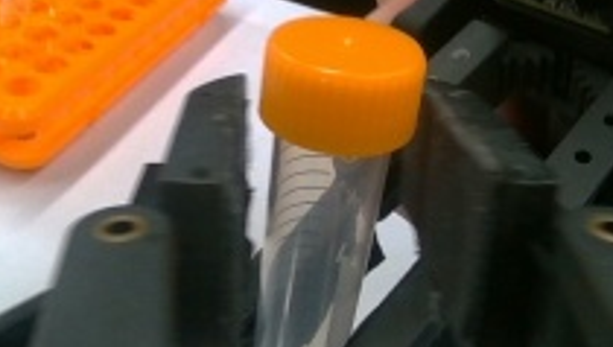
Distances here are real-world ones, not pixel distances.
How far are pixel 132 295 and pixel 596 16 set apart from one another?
105 mm

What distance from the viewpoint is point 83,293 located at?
6.1 centimetres

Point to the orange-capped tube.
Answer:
(316,208)

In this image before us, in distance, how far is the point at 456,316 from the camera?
0.081 meters

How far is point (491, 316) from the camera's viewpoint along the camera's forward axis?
78 millimetres

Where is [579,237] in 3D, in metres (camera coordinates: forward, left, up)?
(0.070, -0.029, -0.007)

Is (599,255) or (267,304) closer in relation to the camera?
(599,255)

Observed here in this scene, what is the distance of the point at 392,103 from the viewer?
7.5 centimetres

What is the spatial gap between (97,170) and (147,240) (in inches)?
10.71

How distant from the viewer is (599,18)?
12.4 centimetres

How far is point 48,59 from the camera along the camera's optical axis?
309 mm

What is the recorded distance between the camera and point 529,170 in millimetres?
73

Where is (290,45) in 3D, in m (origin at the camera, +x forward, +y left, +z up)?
(0.077, 0.002, 0.016)

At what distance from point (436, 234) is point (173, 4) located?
327mm

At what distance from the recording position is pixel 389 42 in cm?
8.1

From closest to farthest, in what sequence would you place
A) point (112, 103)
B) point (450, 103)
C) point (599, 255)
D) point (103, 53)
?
point (599, 255), point (450, 103), point (103, 53), point (112, 103)

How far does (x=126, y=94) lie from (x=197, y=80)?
0.048 meters

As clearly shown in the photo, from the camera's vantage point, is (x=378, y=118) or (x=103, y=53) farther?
(x=103, y=53)
